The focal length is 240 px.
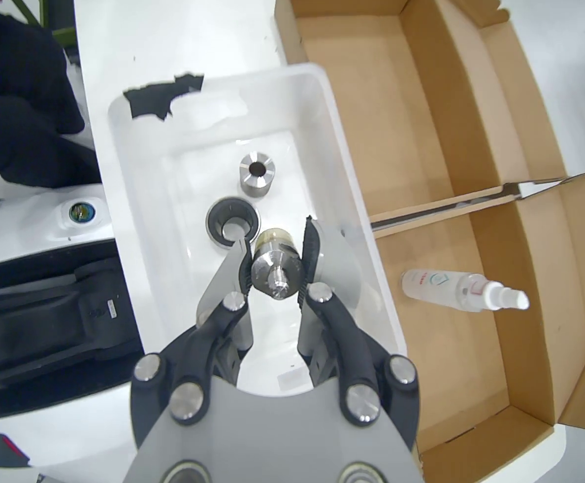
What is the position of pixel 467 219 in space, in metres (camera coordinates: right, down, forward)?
(0.258, -0.034, 0.344)

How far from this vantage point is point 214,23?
0.299 m

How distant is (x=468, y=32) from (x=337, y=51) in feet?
0.719

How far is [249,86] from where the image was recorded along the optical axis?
0.213m

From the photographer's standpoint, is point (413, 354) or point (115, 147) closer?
point (115, 147)

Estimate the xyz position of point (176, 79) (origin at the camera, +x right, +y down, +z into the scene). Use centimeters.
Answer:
(-9.9, -13.7, 18.7)

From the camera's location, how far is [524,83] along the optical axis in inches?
14.91

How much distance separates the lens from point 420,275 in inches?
11.27

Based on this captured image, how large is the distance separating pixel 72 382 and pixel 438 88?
34.79 inches

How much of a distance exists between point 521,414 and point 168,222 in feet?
1.842

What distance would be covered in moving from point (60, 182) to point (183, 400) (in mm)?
630

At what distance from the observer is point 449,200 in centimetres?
26.5

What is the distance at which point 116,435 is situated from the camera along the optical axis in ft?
1.444

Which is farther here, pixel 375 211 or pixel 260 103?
pixel 375 211

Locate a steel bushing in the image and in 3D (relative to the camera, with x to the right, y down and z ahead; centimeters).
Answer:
(257, 174), at (-3.8, -7.2, 24.7)

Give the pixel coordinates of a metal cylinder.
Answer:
(272, 277)

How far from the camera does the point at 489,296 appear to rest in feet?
0.684

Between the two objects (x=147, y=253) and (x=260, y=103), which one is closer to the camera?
(x=147, y=253)

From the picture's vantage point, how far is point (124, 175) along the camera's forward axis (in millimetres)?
185
